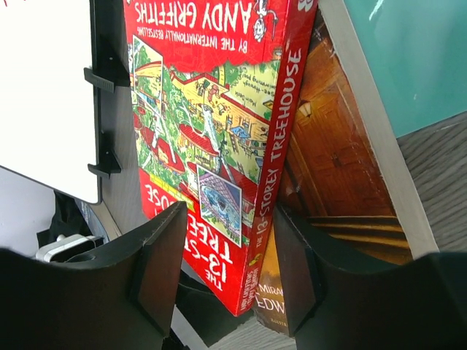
**How far is the red book displaced sideways from the gripper fingers?**
I'd say 0.5 cm to the left.

**Report the depth value at the red book.**
About 12.5 cm.

